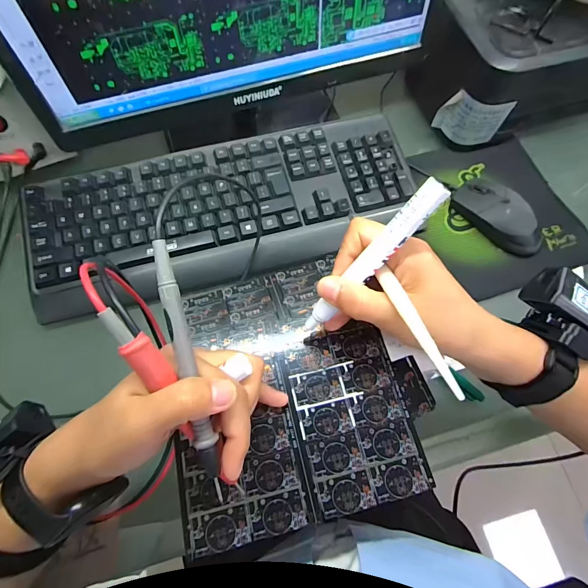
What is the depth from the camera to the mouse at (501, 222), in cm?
42.1
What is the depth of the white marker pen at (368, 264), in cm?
23.2
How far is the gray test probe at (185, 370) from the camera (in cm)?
19.0
